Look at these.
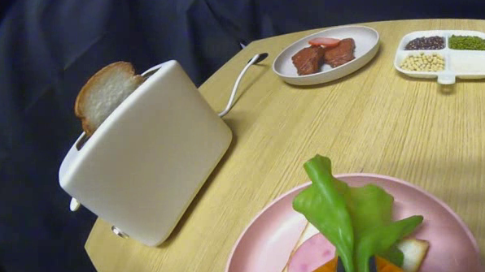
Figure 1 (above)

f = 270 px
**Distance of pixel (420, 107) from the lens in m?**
0.263 m

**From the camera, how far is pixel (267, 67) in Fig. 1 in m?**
0.576 m

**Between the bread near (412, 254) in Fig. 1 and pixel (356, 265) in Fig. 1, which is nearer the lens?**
Pixel (356, 265) in Fig. 1

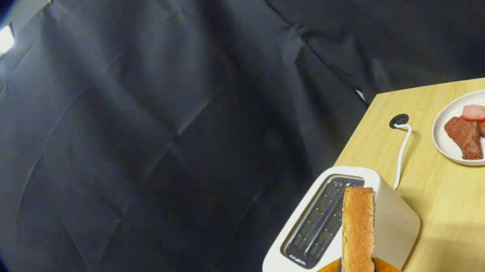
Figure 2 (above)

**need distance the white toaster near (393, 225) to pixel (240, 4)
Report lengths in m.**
0.962 m

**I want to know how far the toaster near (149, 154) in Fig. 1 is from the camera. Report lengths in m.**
0.296 m

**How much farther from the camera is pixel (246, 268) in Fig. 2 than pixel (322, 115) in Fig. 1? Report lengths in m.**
0.557 m

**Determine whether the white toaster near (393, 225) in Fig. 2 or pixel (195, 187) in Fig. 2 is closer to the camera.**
The white toaster near (393, 225) in Fig. 2

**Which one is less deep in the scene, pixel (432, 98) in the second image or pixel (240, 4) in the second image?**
Pixel (432, 98) in the second image

